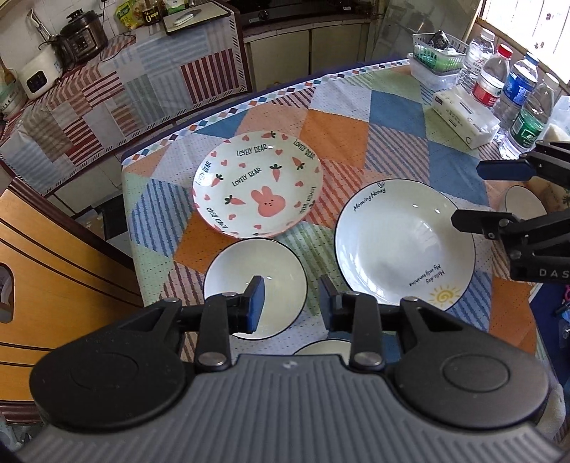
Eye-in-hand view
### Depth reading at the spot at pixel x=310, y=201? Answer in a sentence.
I'd estimate 0.374 m.

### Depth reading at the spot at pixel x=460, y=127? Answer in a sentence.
I'd estimate 0.438 m.

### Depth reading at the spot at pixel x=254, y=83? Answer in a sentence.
I'd estimate 1.227 m.

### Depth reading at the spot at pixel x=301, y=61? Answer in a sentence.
I'd estimate 1.235 m.

